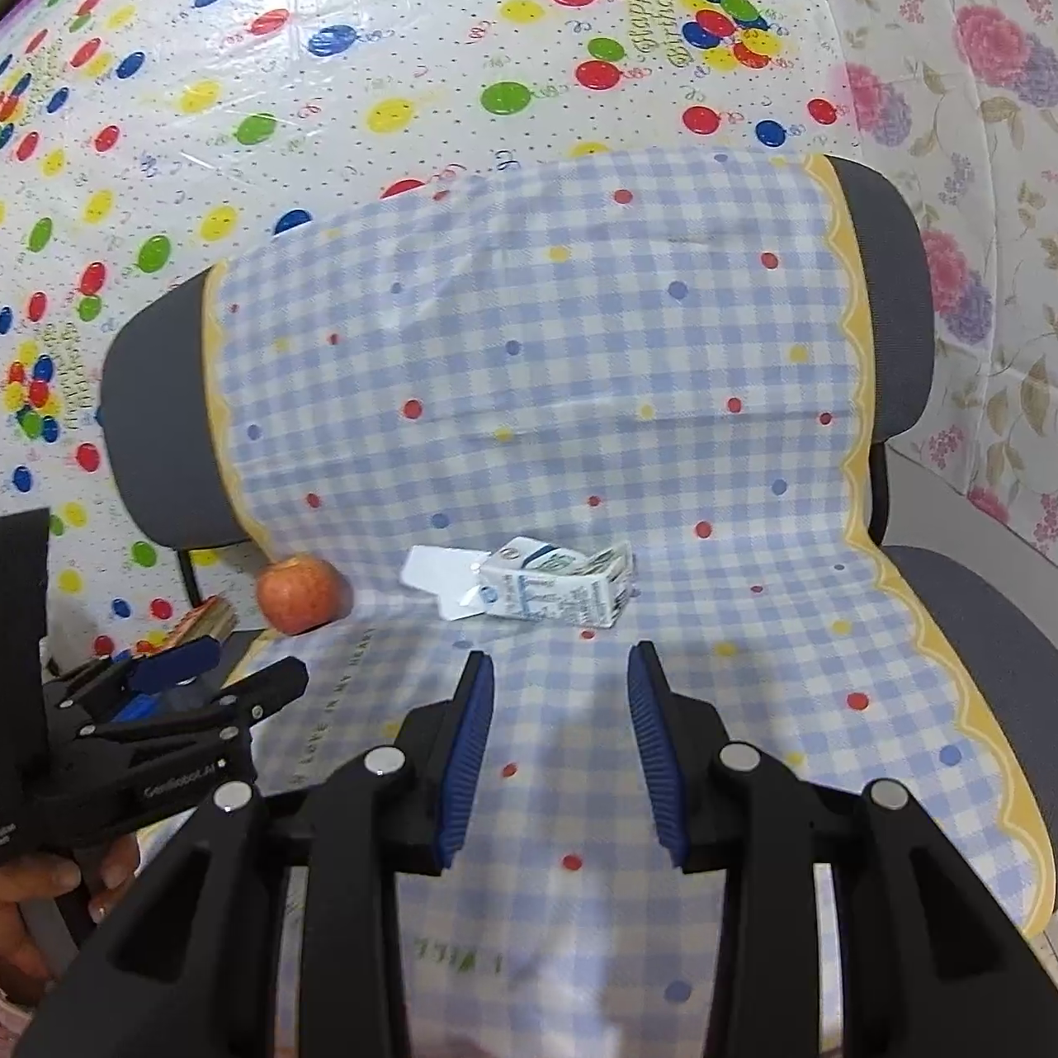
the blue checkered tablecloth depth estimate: 0.36 metres
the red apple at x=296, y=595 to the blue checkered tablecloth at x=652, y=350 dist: 0.36 metres
